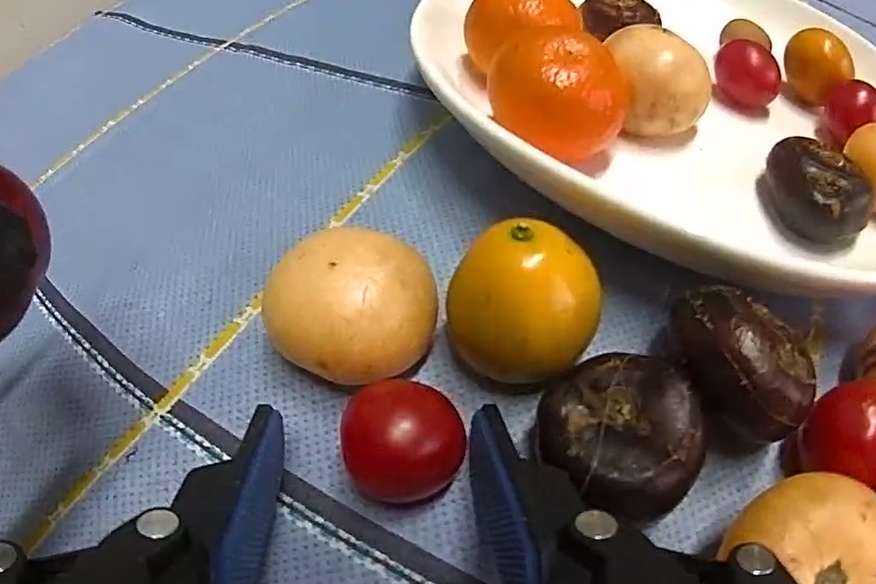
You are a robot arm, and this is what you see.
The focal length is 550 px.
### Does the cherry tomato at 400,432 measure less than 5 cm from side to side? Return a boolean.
true

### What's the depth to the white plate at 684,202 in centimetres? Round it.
16 cm

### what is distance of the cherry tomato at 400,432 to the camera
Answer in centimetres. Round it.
11 cm

